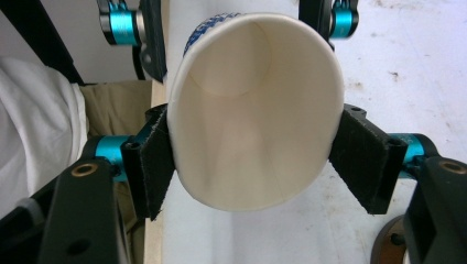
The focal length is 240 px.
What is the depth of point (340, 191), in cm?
21.4
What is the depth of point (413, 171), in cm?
7.7
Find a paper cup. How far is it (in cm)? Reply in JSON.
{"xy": [257, 101], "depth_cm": 15.6}
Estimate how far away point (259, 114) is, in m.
0.148
